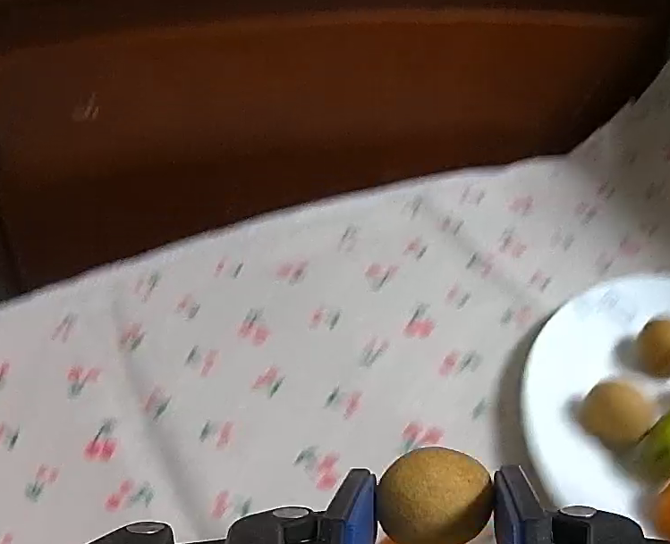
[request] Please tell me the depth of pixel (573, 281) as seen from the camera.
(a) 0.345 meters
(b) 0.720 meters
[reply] (a)
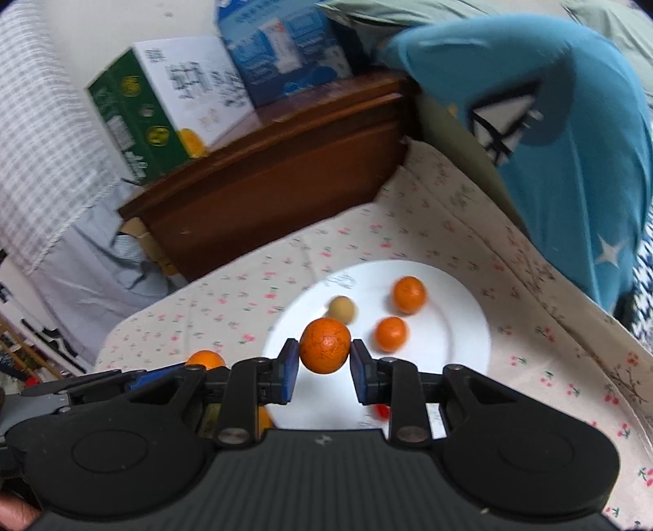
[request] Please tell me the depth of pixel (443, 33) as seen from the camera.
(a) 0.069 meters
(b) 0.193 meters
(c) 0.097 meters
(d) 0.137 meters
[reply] (b)
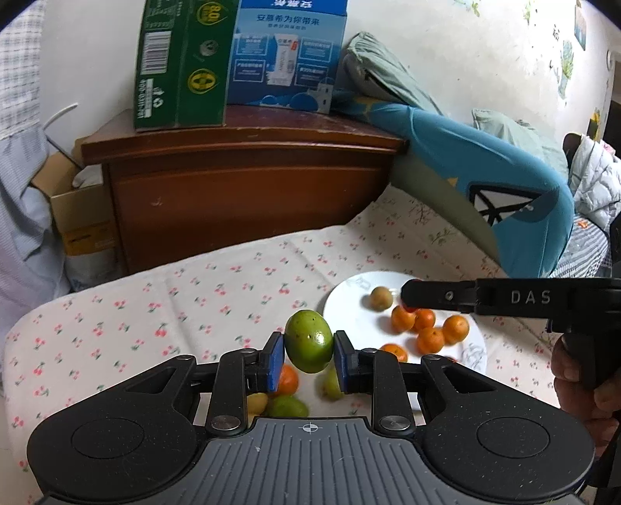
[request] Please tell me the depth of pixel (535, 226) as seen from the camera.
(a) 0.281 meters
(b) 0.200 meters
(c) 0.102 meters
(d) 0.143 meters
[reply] (a)
